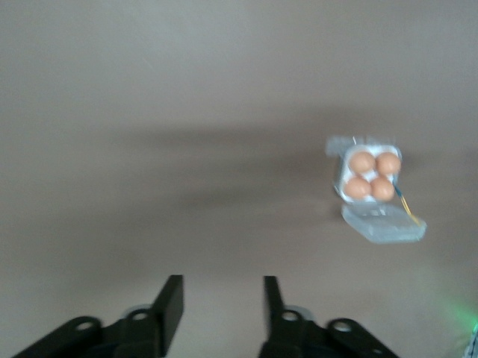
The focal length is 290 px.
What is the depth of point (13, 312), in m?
0.506
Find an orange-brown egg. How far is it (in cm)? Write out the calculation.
Position in the image: (382, 186)
Edges: (382, 176), (382, 200)
Apparent size = 200 - 176 = 24 px
Physical size ≈ 4.1 cm
Distance from the camera = focal length × physical size / apparent size = 290 × 4.1 / 24 = 49.5 cm
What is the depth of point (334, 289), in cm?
62.2
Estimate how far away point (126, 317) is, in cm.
11.6
